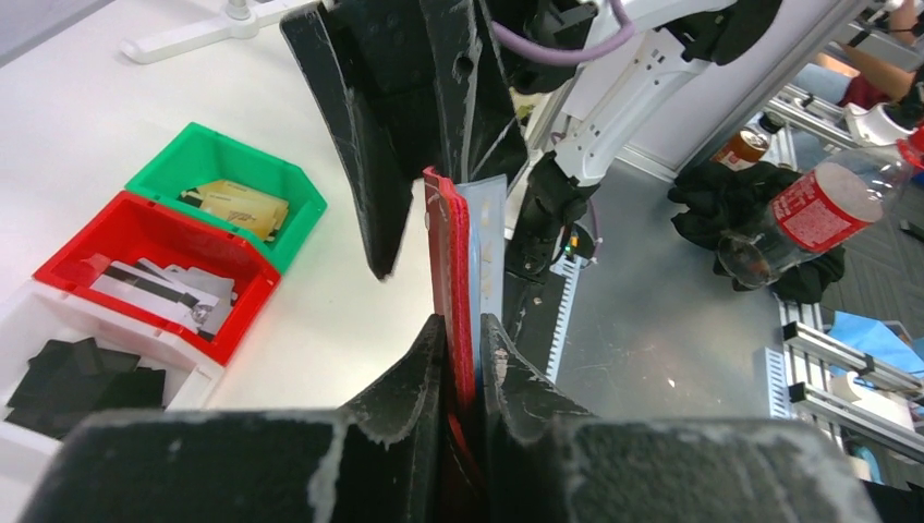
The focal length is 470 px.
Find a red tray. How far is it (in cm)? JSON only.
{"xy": [136, 229], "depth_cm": 52.3}
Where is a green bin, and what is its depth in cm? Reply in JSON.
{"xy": [203, 157], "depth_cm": 57.8}
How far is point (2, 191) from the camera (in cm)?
53.3
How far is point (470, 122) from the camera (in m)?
0.19
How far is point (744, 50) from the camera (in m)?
0.46
